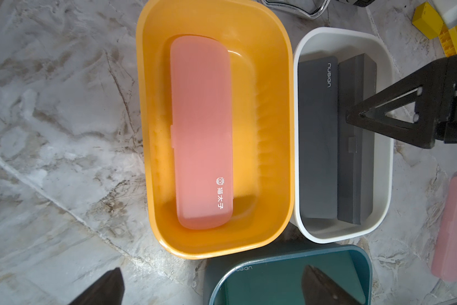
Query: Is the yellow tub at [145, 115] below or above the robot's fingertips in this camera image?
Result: above
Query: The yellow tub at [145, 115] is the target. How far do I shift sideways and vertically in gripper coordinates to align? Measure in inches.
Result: left: 2 inches, up: 2 inches
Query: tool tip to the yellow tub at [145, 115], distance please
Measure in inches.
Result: roughly 5 inches
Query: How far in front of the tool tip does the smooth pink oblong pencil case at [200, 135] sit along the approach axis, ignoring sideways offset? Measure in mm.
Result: roughly 157 millimeters
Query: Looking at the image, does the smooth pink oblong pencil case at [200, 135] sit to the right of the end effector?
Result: no
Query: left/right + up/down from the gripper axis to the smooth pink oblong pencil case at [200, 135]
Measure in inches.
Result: left: 1 inch and up: 1 inch
